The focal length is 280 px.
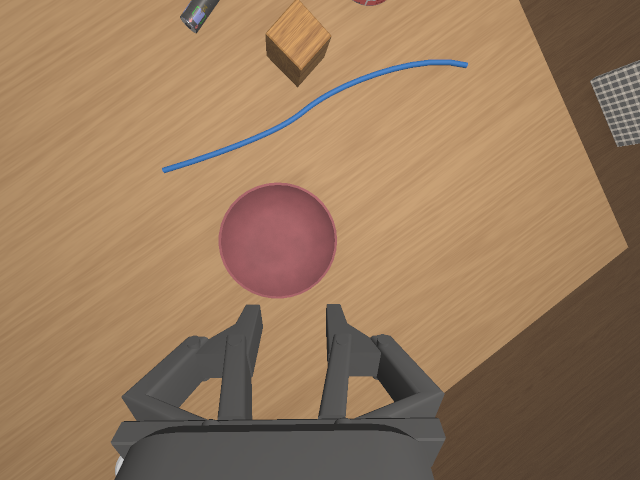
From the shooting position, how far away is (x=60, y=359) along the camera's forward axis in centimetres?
36.4

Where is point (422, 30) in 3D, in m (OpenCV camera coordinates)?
(0.138, -0.281, 0.378)

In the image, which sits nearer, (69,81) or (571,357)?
(69,81)

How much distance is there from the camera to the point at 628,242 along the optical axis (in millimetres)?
1292

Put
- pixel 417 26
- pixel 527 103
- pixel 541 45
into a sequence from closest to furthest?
pixel 417 26
pixel 527 103
pixel 541 45

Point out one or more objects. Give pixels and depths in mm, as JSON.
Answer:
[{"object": "bowl", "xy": [277, 240], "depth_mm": 383}, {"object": "battery", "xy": [197, 13], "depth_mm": 317}, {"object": "block", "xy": [297, 42], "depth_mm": 308}]

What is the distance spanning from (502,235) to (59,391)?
2.183ft

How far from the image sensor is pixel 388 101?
0.384 m

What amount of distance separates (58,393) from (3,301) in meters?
0.136

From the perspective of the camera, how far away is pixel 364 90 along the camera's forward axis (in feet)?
1.237

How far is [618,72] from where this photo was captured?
41.37 inches

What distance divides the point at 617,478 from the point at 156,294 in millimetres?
2446

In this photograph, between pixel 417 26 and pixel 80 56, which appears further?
pixel 417 26

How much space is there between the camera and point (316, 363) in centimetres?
42.2

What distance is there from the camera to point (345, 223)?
0.399m

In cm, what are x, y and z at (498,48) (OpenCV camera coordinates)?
(25.2, -27.1, 39.8)

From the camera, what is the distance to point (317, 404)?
432 millimetres

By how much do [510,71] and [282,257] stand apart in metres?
0.422
